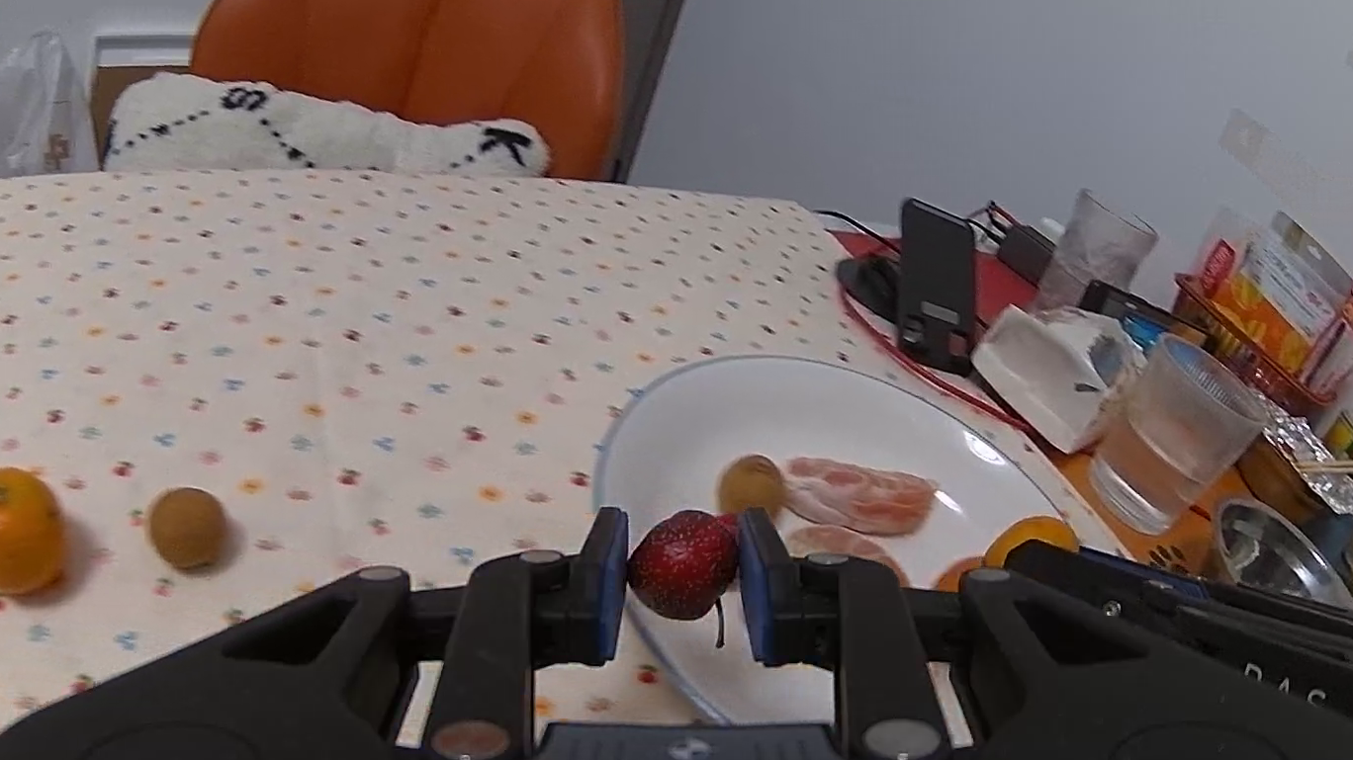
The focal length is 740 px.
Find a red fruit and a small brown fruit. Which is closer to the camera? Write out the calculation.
Red fruit: at (685, 562), depth ~ 14.0 cm
Small brown fruit: at (186, 522), depth ~ 18.0 cm
Compare the depths: 14.0 < 18.0
Closer: red fruit
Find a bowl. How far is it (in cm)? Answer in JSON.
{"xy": [1263, 553], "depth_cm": 33.1}
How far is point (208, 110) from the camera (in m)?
0.57
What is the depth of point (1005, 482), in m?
0.31
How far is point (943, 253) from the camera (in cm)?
47.5
